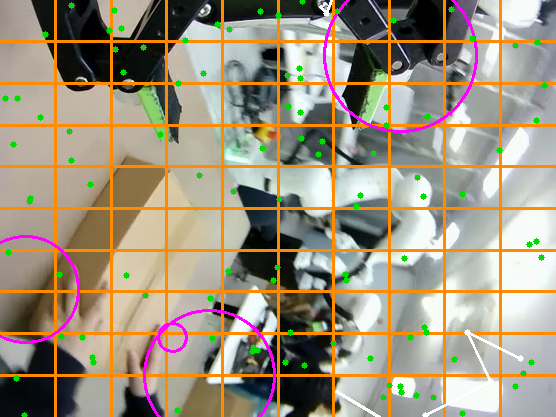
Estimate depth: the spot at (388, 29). 8.3 cm
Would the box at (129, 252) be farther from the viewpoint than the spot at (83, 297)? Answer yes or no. yes
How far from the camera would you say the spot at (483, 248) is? 311.5 cm
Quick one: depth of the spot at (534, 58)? 224.1 cm
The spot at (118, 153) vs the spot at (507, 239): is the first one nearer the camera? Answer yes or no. yes
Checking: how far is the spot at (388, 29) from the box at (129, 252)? 46.6 cm
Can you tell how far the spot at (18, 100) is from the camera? 28.8 cm
